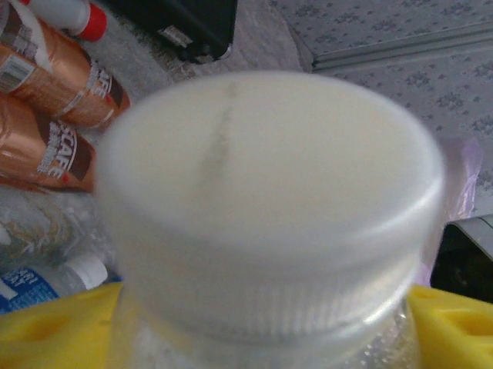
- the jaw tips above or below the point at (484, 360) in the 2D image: above
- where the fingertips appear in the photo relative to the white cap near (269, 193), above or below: below
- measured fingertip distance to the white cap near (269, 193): 43 millimeters
